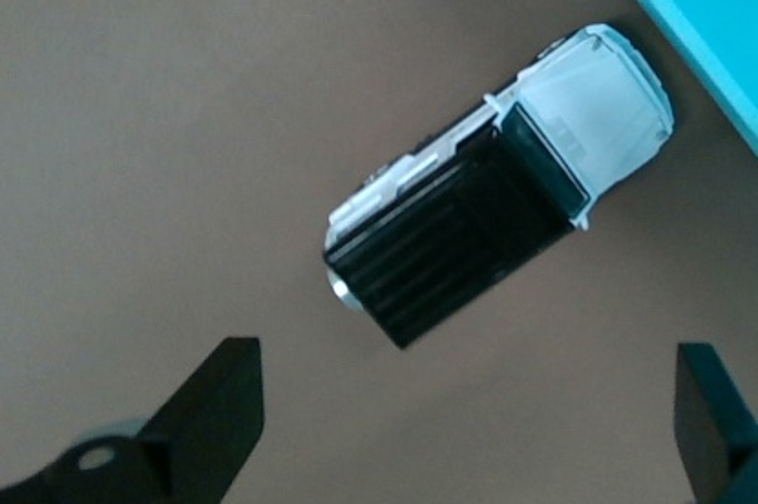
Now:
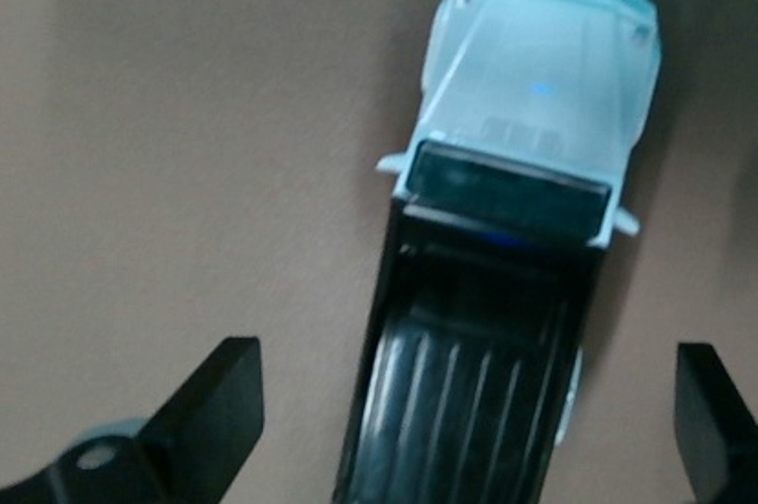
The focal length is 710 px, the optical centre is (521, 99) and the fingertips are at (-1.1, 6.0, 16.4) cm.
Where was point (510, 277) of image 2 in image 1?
[518, 207]
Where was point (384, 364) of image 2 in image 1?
[416, 203]
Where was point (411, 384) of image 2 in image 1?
[422, 224]
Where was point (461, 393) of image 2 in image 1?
[444, 245]
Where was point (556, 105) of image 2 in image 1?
[595, 138]
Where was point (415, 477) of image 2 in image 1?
[381, 272]
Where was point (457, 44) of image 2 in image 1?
[570, 67]
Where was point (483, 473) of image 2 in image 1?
[421, 294]
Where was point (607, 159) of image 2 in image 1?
[597, 183]
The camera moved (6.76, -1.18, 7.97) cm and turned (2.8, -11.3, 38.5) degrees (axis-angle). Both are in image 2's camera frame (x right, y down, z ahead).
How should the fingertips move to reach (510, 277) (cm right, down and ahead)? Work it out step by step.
Match in image 1: (518, 207)
Lens distortion: small
With the camera's turn undone = (518, 207) rotated by (-2.8, 11.3, -38.5) degrees = (732, 175)
Disparity in x = 732 - 510 = 222 px
Pixels from centre = 732 - 521 = 211 px
Depth = (focal length * move right - pixels from centre * move ahead) / disparity = (710 * 6.76 - 211 * 7.97) / 222 = (4799.6 - 1681.67) / 222 = 3117.93 / 222 = 14.0 cm
Right of the camera = (x - centre x) * depth / focal length = (510 - 521) * 14.0 / 710 = -0.2 cm
Down from the camera = (y - centre y) * depth / focal length = (277 - 99) * 14.0 / 710 = 3.5 cm
From the fingertips = (right, down, depth) - fingertips = (-0.2, 3.5, 14.0) - (-1.1, 6.0, 16.4) = (0.9, -2.5, -2.4) cm
Is that point where the fingertips would close? no
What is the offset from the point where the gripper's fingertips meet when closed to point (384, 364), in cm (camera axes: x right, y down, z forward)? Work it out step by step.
Match in image 1: (416, 203)
Lens distortion: small
With the camera's turn undone = (416, 203) rotated by (-2.8, 11.3, -38.5) degrees = (646, 234)
Disparity in x = 646 - 384 = 262 px
Pixels from centre = 646 - 521 = 125 px
Depth = (focal length * move right - pixels from centre * move ahead) / disparity = (710 * 6.76 - 125 * 7.97) / 262 = (4799.6 - 996.25) / 262 = 3803.35 / 262 = 14.5 cm
Right of the camera = (x - centre x) * depth / focal length = (384 - 521) * 14.5 / 710 = -2.8 cm
Down from the camera = (y - centre y) * depth / focal length = (364 - 99) * 14.5 / 710 = 5.4 cm
From the fingertips = (right, down, depth) - fingertips = (-2.8, 5.4, 14.5) - (-1.1, 6.0, 16.4) = (-1.7, -0.6, -1.9) cm
Is that point where the fingertips would close? yes
